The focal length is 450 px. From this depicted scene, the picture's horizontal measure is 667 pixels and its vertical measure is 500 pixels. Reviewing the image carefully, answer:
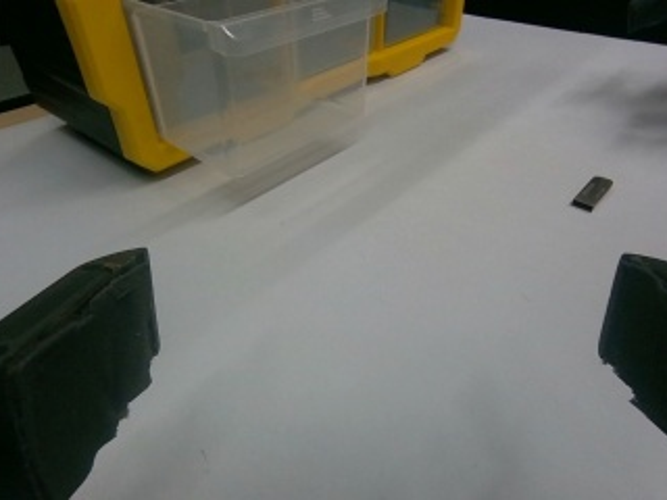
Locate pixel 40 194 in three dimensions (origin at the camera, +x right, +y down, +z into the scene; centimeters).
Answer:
(-18.6, -3.5, 28.6)

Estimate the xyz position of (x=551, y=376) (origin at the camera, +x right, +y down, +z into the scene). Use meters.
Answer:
(0.086, 0.050, 0.177)

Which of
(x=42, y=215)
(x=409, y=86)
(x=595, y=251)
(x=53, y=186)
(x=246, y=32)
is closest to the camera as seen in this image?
(x=246, y=32)

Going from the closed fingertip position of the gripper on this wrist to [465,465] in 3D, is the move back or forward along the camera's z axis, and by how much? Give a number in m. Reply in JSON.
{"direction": "forward", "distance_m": 0.037}

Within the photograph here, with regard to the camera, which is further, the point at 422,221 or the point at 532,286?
the point at 422,221

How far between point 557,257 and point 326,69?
16.4 centimetres

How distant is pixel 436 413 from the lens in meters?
0.17

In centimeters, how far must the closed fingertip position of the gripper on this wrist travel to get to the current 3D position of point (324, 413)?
7.7

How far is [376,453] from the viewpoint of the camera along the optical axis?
15.5 centimetres

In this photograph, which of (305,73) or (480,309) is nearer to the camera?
(480,309)

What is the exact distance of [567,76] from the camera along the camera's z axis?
43.0cm

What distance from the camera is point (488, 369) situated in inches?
7.08

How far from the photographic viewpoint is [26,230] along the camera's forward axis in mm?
257

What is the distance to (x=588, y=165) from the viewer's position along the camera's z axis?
0.988ft

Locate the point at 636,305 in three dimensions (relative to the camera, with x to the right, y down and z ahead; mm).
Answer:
(54, 10, 79)

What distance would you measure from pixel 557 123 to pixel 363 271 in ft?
0.76

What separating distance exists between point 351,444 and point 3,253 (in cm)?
21.3

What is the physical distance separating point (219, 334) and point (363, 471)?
0.08 meters

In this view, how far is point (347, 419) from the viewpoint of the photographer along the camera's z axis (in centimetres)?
16.5

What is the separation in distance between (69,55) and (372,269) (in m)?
0.22

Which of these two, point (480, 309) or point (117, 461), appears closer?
point (117, 461)

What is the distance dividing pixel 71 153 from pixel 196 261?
17.0 cm

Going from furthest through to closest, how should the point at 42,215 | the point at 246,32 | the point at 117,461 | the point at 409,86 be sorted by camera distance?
the point at 409,86
the point at 42,215
the point at 246,32
the point at 117,461

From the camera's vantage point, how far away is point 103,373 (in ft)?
0.23

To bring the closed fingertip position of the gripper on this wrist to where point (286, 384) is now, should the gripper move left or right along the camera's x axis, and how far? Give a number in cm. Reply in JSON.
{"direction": "left", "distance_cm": 2.8}

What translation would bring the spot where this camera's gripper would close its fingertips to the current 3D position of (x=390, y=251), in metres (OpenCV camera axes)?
(0.020, -0.007, 0.124)

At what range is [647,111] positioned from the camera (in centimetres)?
36.6
